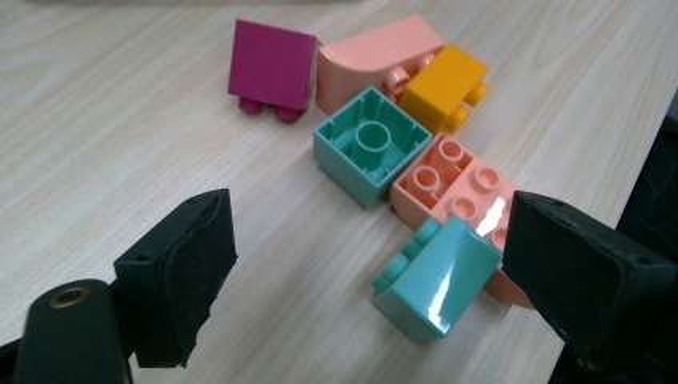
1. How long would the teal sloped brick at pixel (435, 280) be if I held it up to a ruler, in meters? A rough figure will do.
0.04
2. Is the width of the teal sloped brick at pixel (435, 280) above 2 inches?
Nope.
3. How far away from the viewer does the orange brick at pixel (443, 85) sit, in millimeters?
129
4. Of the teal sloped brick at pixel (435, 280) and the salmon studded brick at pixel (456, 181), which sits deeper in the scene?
salmon studded brick
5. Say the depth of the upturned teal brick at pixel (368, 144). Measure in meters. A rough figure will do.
0.14
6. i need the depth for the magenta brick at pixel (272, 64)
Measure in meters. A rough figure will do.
0.14
